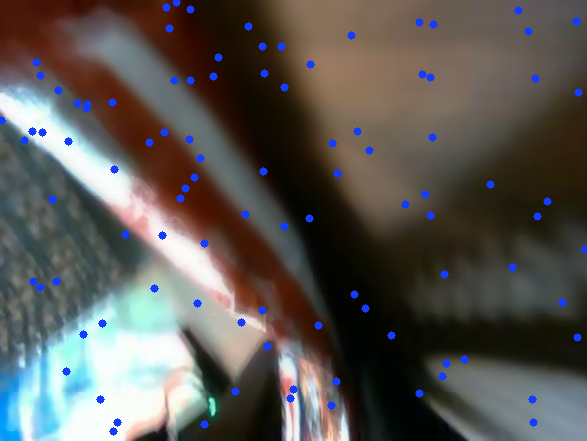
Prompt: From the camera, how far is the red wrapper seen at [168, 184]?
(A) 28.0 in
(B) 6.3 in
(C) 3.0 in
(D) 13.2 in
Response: C

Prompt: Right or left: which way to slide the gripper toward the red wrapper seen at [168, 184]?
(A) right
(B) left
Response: B

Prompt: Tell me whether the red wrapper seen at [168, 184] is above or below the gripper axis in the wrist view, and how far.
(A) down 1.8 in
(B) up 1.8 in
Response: B

